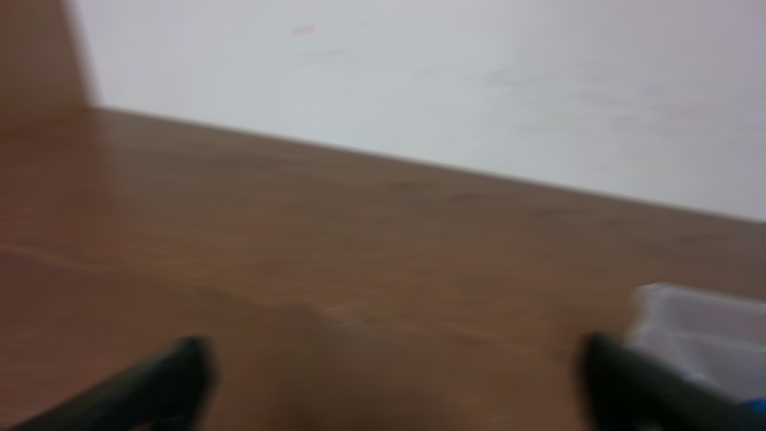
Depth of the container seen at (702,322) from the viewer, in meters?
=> 0.254
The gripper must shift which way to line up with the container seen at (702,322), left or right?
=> right
